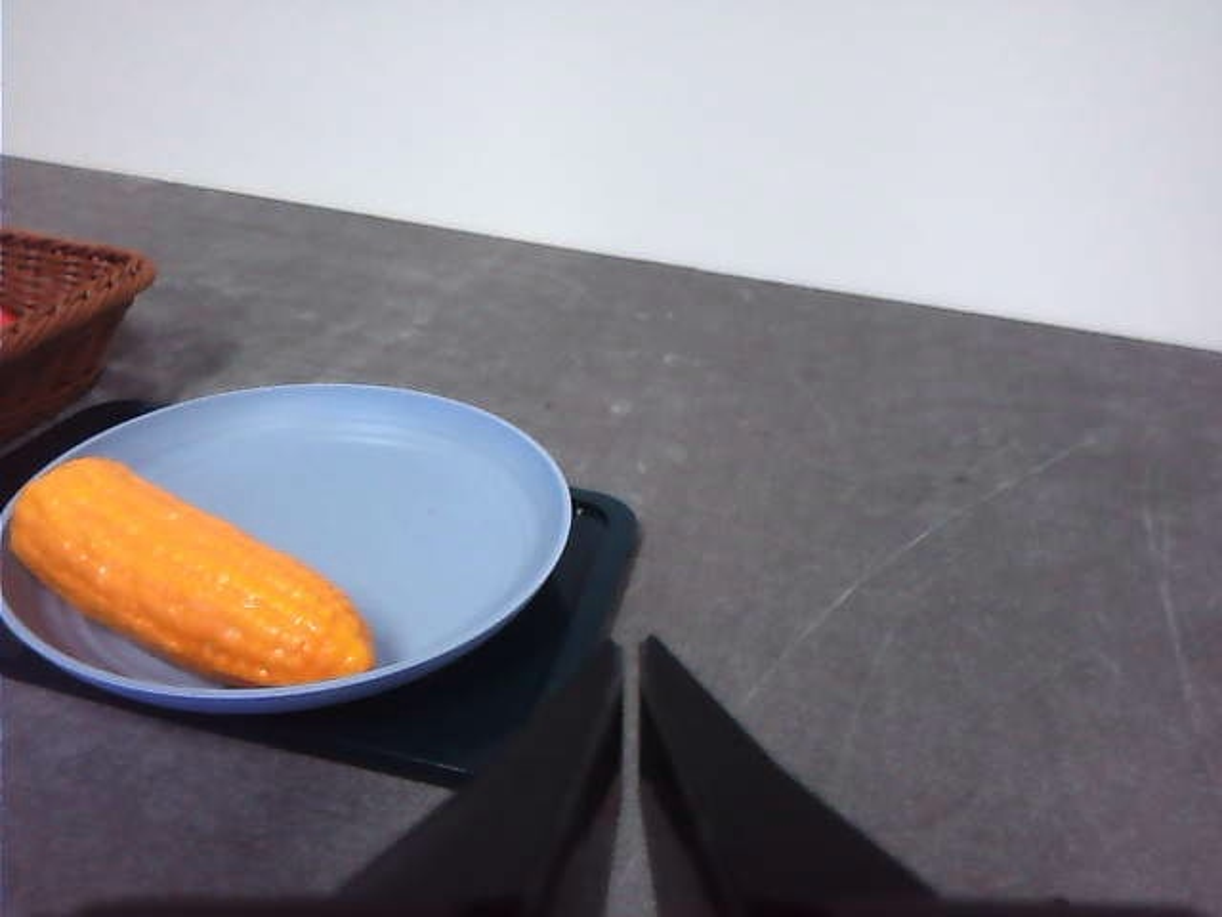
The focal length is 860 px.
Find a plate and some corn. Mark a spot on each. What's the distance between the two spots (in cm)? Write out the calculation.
Plate: pixel (442, 497), depth ≈ 37.2 cm
Corn: pixel (184, 575), depth ≈ 26.4 cm
Offset across the image ≈ 5.8 cm
Depth offset = 37.2 − 26.4 = 10.8 cm
Distance = √(offset across the image² + depth offset²) = √(5.8² + 10.8²) = 12.3 cm
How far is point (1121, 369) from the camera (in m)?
0.62
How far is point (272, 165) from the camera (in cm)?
75.9
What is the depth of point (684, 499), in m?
0.41
